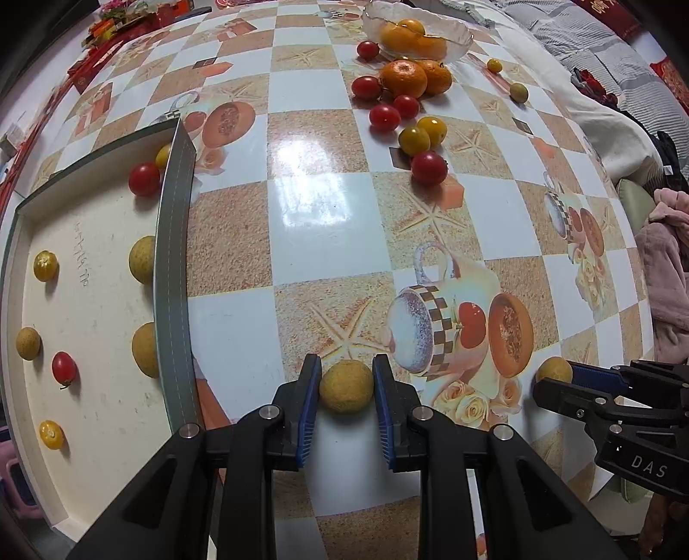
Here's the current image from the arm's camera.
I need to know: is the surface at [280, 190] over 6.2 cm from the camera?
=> yes
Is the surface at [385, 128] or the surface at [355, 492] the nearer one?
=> the surface at [355, 492]
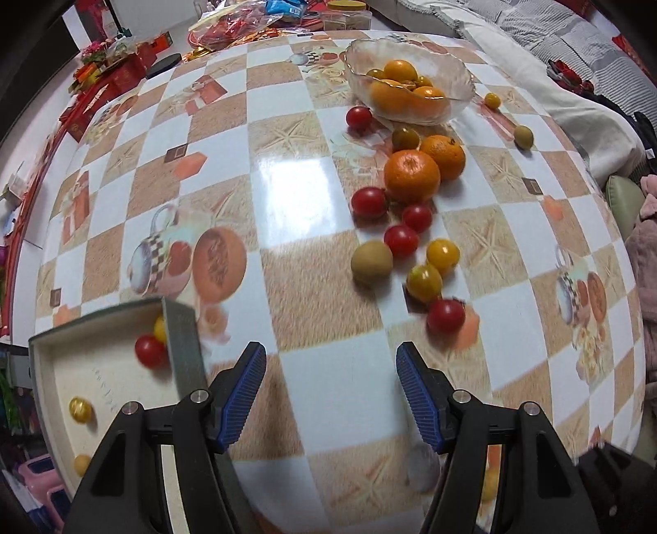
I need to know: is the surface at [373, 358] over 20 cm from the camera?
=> no
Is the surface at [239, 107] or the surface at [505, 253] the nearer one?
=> the surface at [505, 253]
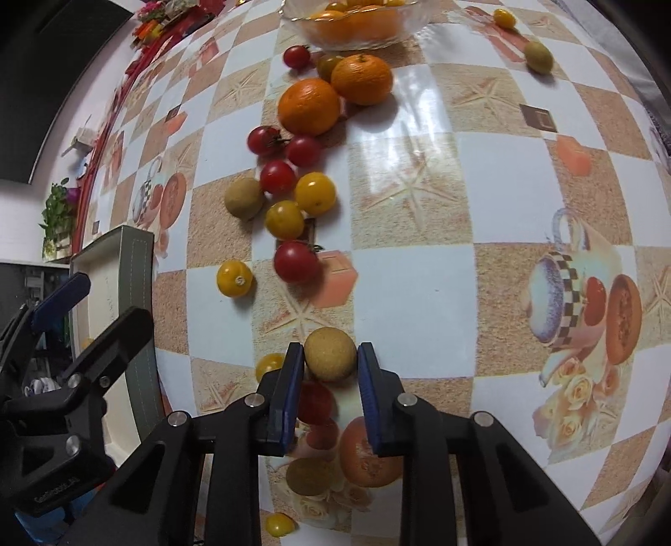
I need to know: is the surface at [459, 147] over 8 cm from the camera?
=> yes
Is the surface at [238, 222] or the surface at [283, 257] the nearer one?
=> the surface at [283, 257]
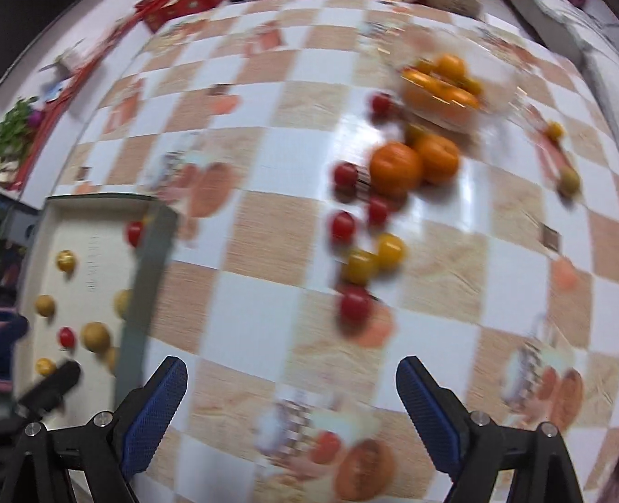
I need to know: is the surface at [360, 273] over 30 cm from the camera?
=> no
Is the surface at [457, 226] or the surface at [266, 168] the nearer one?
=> the surface at [457, 226]
